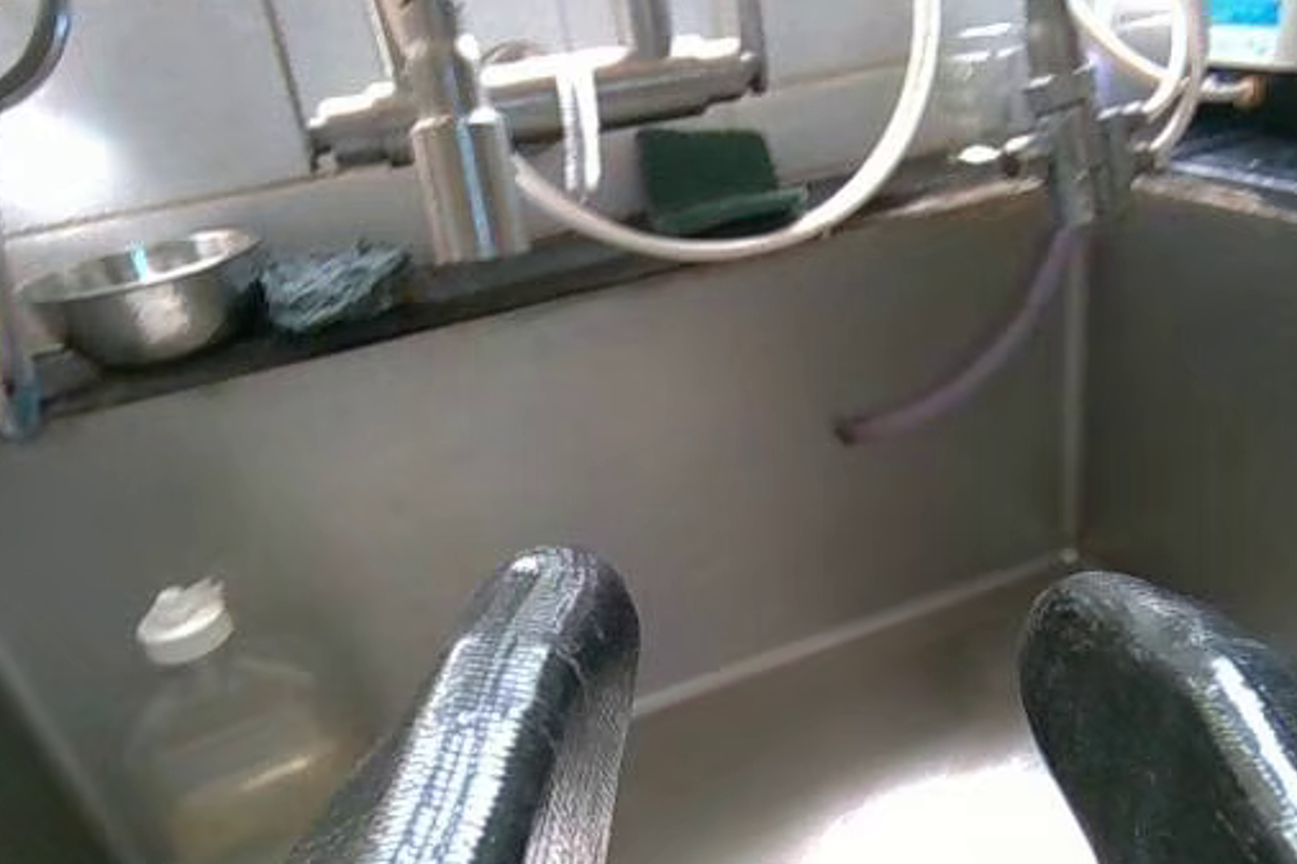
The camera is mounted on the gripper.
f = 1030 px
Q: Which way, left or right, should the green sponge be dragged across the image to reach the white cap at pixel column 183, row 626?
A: Left
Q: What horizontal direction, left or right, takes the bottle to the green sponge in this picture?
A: Right
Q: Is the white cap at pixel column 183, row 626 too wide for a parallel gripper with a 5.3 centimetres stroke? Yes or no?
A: No
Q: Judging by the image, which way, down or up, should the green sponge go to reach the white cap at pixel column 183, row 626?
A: Down
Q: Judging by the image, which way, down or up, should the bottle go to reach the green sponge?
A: Up
